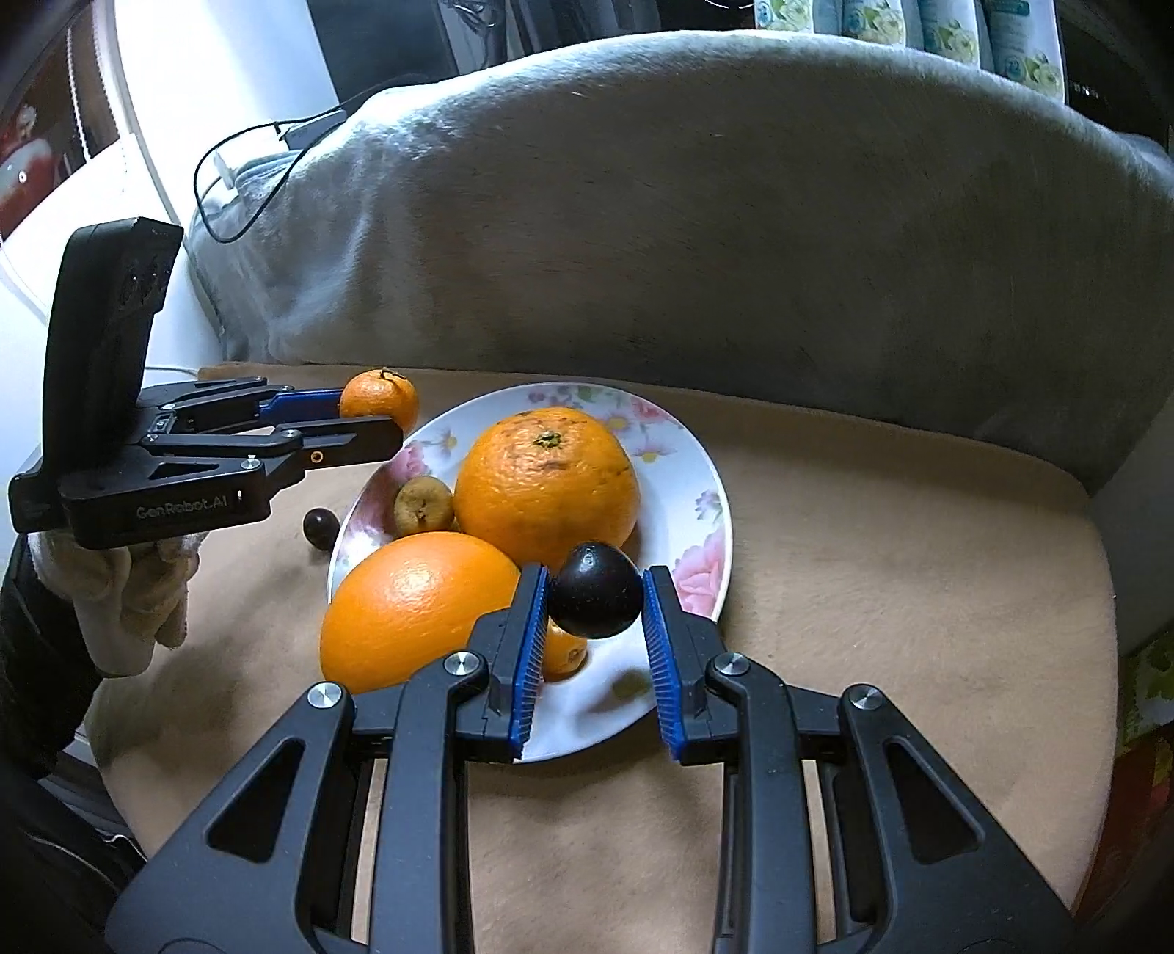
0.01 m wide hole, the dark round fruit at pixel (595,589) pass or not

no

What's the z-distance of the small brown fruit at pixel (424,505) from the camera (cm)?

17.2 cm

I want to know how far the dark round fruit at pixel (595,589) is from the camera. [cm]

11.2 cm

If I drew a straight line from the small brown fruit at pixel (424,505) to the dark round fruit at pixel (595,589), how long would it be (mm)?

92 mm

